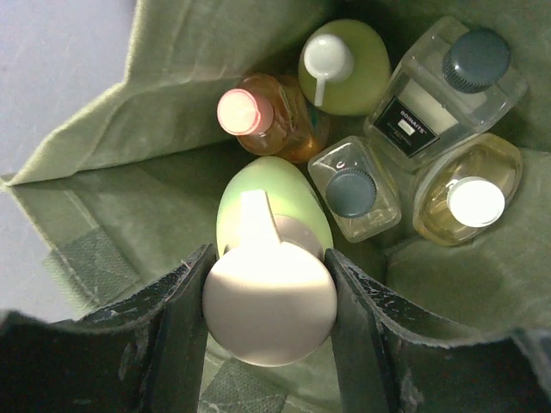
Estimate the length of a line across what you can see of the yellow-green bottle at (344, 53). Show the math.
Real span ~ 7.7 cm
Edges: (344, 19), (344, 114)
Span in pixels = 114 - 19 = 95 px
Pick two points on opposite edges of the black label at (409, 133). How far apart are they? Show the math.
Real span ~ 4.9 cm
Edges: (384, 110), (424, 148)
Span in pixels = sqrt((424 - 384)**2 + (148 - 110)**2) = 55 px
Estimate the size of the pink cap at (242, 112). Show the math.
Real span ~ 4.2 cm
Edges: (217, 112), (273, 112)
Span in pixels = 273 - 217 = 56 px
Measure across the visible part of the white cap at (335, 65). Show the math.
Real span ~ 3.5 cm
Edges: (309, 73), (354, 61)
Span in pixels = sqrt((354 - 309)**2 + (73 - 61)**2) = 47 px
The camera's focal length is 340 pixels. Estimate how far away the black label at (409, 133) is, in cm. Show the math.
Distance from the camera = focal length * real span / span in pixels = 340 * 4.9 / 55 = 30.3 cm
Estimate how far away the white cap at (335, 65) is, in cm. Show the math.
Distance from the camera = focal length * real span / span in pixels = 340 * 3.5 / 47 = 25.3 cm
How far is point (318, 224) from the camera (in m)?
0.160
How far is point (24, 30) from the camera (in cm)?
32.9
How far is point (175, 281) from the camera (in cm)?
9.9
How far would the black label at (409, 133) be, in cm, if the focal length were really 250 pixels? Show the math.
Distance from the camera = focal length * real span / span in pixels = 250 * 4.9 / 55 = 22.3 cm
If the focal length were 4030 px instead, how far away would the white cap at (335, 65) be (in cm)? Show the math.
Distance from the camera = focal length * real span / span in pixels = 4030 * 3.5 / 47 = 300.1 cm
